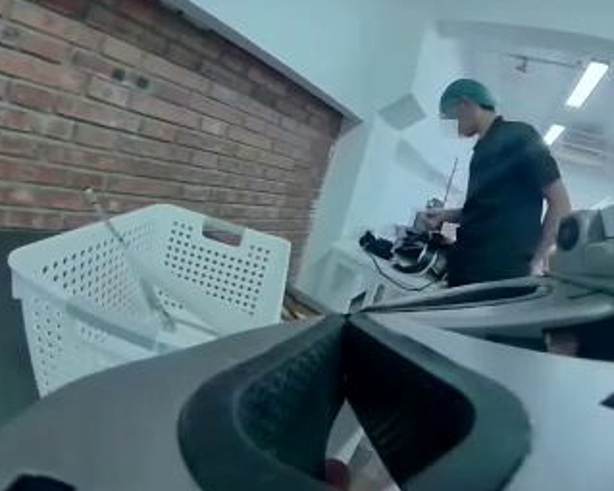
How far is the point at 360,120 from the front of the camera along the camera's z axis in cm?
141.8

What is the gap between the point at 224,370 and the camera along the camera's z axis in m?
0.079

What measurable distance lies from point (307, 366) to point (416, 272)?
4.106 ft

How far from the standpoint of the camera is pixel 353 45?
1103mm

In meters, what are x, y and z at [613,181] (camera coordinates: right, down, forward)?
(5.267, -0.773, 3.369)

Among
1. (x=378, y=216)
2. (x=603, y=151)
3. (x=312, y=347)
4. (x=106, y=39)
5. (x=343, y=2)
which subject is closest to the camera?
(x=312, y=347)

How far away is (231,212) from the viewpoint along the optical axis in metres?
1.162

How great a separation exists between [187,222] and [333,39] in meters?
0.978

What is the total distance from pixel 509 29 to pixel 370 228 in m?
1.452

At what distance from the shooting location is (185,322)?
1.850 ft

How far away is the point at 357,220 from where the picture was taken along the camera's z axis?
1660 mm

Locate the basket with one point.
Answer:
(153, 293)

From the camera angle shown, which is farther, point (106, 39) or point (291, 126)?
point (291, 126)

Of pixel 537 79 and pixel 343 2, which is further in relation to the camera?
pixel 537 79

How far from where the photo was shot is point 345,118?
58.88 inches

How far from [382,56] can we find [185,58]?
3.556 feet

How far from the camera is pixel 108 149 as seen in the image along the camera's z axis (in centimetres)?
70.1

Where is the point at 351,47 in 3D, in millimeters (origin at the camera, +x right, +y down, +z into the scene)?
(187, -890, 1097)
